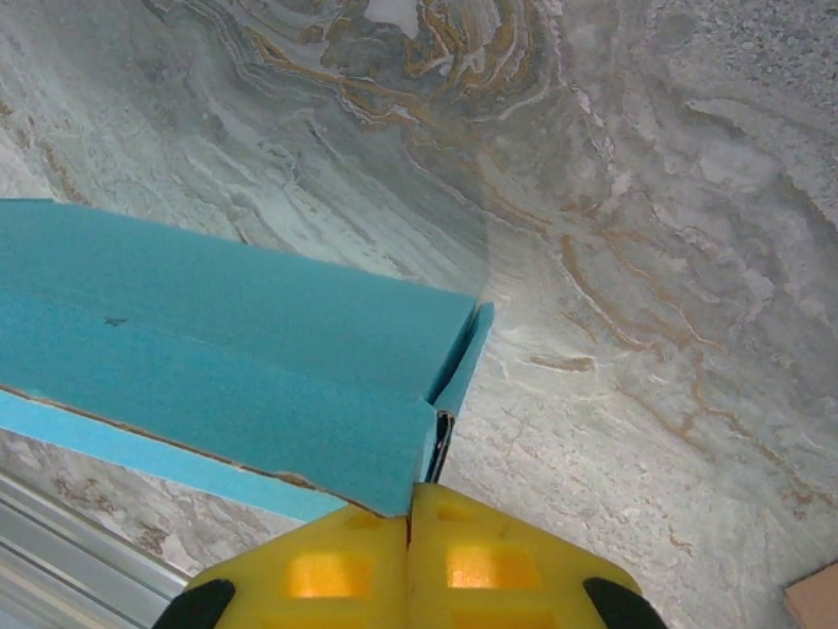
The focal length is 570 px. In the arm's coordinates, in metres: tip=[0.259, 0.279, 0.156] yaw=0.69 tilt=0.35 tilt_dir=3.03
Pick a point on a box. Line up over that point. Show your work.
Box: pixel (331, 425)
Where the gripper would land: (490, 330)
Gap right in the image ≈ -0.017 m
Gap up in the image ≈ 0.011 m (measured in the arm's xy plane; from this camera angle, the point appears below the landing spot)
Image right, in the arm's axes = (cos(yaw), sin(yaw)) = (cos(0.69), sin(0.69)) = (0.771, 0.637)
Image up, in the arm's axes = (-sin(yaw), cos(yaw)) = (-0.637, 0.771)
Move = gap right * image right + gap up * image up = -0.017 * (0.771, 0.637) + 0.011 * (-0.637, 0.771) = (-0.020, -0.002) m
Goal = tip + move = (0.259, 0.279) + (-0.020, -0.002) = (0.239, 0.277) m
Distance to move = sqrt((-0.020)^2 + (-0.002)^2) = 0.02010 m
Already lined up (within 0.02 m)? 0.02010 >= 0.02, so no
